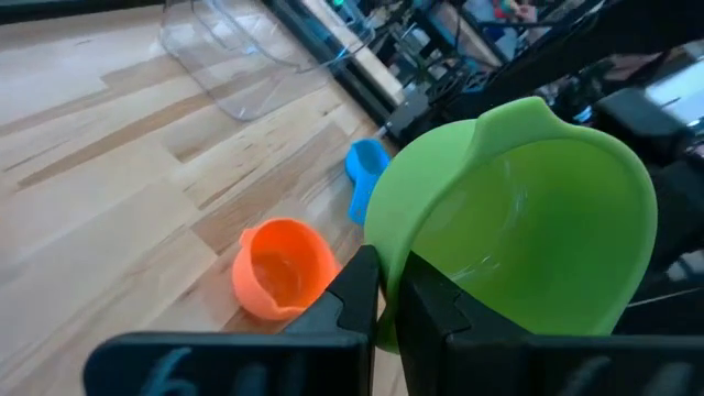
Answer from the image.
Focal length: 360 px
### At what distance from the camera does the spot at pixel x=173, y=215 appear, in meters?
About 0.323 meters.

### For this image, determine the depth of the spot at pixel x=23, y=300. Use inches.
About 9.2 inches.

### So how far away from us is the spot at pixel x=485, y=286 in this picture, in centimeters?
About 14.5 centimeters.

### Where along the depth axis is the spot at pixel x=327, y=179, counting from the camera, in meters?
About 0.473 meters.

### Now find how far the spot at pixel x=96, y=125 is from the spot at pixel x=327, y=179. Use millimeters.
About 254 millimeters.

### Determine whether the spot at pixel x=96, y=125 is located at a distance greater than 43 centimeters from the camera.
No.

